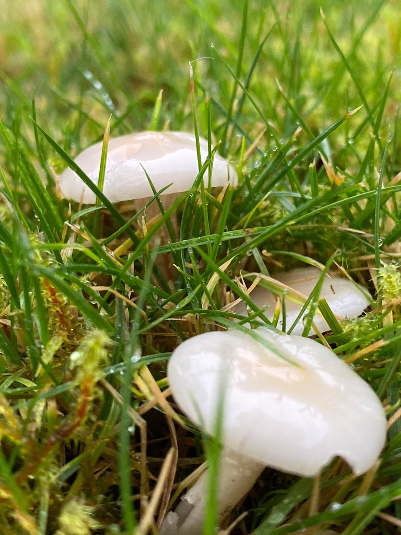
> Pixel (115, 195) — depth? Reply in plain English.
Pixel (115, 195) appears at a camera distance of 14.9 centimetres.
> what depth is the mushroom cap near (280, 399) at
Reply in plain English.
Looking through the camera, the mushroom cap near (280, 399) is about 10.9 centimetres away.
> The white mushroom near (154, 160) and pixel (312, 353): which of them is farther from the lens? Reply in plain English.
For the white mushroom near (154, 160) versus pixel (312, 353), the deeper object is the white mushroom near (154, 160).
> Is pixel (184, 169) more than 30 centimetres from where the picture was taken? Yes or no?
no
